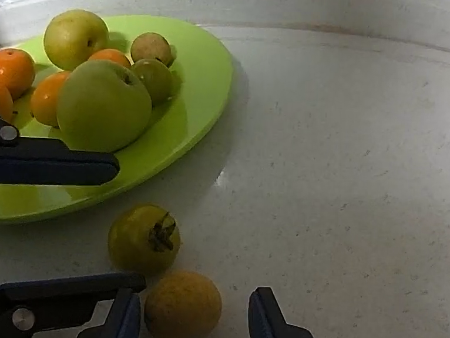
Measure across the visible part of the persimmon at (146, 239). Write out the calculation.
Physical size ~ 2.9 cm
Edge pixels: (108, 230), (179, 248)
Size in pixels = sqrt((179 - 108)**2 + (248 - 230)**2) = 73 px
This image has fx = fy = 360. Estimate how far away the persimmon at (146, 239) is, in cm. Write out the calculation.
Distance = focal length * physical size / size in pixels = 360 * 2.9 / 73 = 14.3 cm
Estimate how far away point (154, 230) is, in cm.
13.7
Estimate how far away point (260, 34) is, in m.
0.287
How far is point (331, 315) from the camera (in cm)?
13.3
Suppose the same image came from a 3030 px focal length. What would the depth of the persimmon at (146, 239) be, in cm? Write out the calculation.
Distance = focal length * physical size / size in pixels = 3030 * 2.9 / 73 = 120.4 cm
